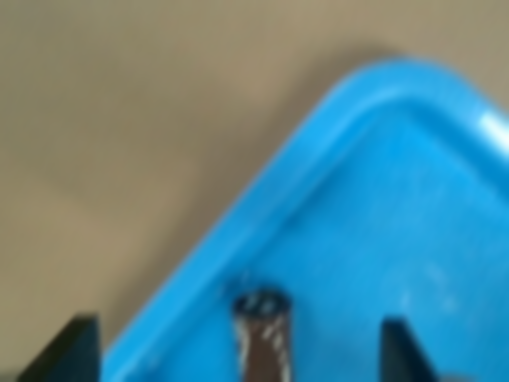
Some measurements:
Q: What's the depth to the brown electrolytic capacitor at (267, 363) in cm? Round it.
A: about 22 centimetres
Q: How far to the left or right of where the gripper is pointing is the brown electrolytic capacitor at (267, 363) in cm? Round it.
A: 1 centimetre right
